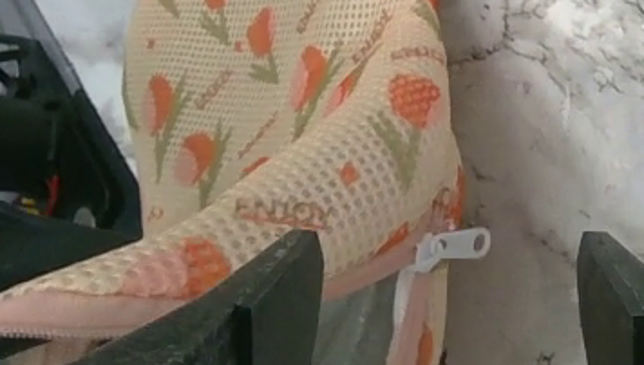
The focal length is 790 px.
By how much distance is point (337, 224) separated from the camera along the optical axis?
194 millimetres

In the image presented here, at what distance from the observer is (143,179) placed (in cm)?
39.5

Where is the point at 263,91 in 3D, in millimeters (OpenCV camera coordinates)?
(-22, -36, 315)

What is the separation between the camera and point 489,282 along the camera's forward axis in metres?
0.282

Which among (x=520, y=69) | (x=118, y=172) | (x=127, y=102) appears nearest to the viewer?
(x=520, y=69)

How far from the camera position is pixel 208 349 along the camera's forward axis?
94mm

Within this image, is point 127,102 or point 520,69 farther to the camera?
point 127,102

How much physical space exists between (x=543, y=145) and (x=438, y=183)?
2.76 inches

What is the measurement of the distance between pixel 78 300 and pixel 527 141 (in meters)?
0.163

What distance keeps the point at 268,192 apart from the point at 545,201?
114 mm

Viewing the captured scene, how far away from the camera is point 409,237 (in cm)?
20.6

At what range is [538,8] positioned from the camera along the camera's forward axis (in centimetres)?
27.3

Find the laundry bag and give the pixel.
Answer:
[290,71]

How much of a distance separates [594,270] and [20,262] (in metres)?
0.121

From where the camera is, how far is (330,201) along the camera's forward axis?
0.640ft

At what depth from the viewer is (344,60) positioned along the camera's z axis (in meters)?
0.276

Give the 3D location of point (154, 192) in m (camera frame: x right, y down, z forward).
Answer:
(-0.075, 0.004, 0.385)
